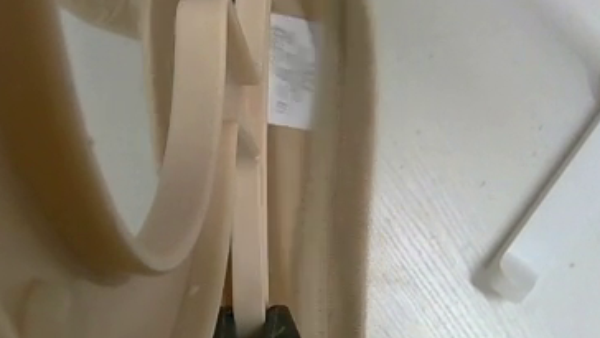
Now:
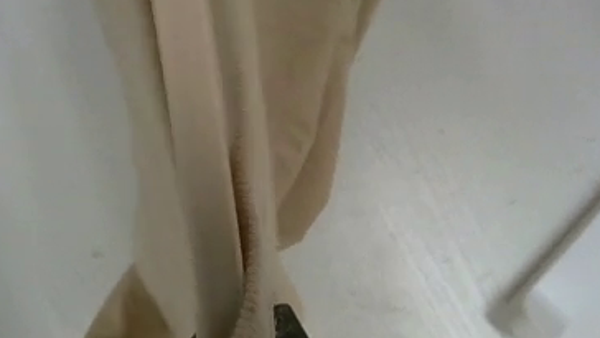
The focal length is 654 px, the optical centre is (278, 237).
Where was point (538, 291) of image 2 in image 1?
[510, 253]
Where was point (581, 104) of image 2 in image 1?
[529, 100]
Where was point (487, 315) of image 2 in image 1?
[470, 279]
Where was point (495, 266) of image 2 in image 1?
[473, 238]
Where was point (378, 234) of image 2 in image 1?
[375, 220]
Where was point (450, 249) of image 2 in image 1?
[435, 227]
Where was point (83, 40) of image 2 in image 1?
[115, 80]
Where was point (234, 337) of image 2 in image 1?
on the gripper
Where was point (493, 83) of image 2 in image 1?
[457, 88]
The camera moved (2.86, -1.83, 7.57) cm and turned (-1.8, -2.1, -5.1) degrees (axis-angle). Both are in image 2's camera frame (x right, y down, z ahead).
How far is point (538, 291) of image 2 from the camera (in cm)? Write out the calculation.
Match in image 1: (510, 253)
Lens distortion: small
Corrected for the turn = (510, 253) rotated by (1.8, 2.1, 5.1) degrees = (536, 254)
Disparity in y = 254 - 291 = -37 px
Pixels from centre = 254 - 237 = 17 px
Depth = (focal length × move down - pixels from centre × move ahead) / disparity = (654 × (-1.83) - 17 × 7.57) / (-37) = (-1196.82 - 128.69) / (-37) = -1325.51 / (-37) = 35.8 cm
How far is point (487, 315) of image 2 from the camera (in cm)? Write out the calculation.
Match in image 1: (470, 279)
Lens distortion: small
Corrected for the turn = (470, 279) rotated by (1.8, 2.1, 5.1) degrees = (492, 277)
Disparity in y = 277 - 315 = -38 px
Pixels from centre = 277 - 237 = 40 px
Depth = (focal length × move down - pixels from centre × move ahead) / disparity = (654 × (-1.83) - 40 × 7.57) / (-38) = (-1196.82 - 302.8) / (-38) = -1499.62 / (-38) = 39.5 cm
